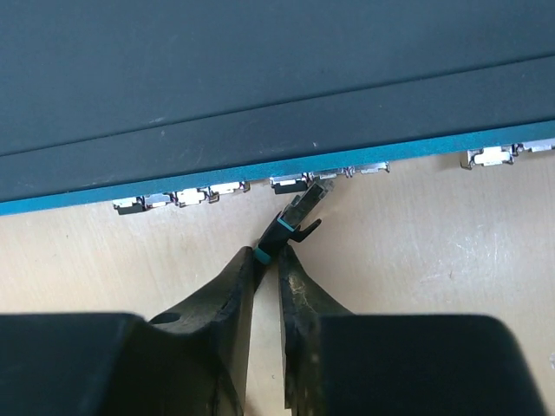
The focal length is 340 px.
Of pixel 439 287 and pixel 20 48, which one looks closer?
pixel 20 48

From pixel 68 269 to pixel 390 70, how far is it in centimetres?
17.2

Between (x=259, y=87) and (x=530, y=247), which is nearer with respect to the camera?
(x=259, y=87)

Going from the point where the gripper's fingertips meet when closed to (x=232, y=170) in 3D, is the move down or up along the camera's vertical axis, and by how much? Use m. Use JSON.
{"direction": "up", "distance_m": 0.031}

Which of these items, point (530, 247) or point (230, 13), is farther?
point (530, 247)

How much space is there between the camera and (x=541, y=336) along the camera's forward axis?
135 millimetres

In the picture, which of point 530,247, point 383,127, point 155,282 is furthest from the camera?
point 155,282

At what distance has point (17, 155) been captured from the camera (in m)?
0.11

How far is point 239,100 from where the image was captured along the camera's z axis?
0.315ft

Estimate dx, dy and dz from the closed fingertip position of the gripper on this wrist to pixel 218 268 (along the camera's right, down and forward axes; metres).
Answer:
(-0.022, 0.007, 0.006)

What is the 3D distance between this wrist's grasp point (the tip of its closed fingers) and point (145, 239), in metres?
0.06

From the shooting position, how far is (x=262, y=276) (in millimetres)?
147

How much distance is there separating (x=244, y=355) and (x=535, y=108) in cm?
10.1

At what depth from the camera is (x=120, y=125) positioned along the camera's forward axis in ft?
0.34

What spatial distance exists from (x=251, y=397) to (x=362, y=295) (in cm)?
7.6

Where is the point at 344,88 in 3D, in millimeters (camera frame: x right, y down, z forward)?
(17, -32, 90)

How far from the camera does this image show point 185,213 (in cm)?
15.3

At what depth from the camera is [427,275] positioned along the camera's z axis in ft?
0.46

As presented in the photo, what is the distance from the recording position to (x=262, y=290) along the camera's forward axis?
153 mm

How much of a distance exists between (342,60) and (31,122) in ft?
0.33

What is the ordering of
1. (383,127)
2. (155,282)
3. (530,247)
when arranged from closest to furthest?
(383,127)
(530,247)
(155,282)

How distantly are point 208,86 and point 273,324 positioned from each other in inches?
4.21

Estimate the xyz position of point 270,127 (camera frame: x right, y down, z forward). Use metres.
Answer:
(-0.002, -0.023, 0.094)

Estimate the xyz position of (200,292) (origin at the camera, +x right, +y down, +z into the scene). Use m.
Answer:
(-0.021, 0.022, 0.094)

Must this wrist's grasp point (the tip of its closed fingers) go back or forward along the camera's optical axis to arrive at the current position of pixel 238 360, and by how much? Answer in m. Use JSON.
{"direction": "back", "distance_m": 0.066}

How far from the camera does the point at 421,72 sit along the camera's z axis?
0.282 feet

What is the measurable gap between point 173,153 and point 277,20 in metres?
0.05
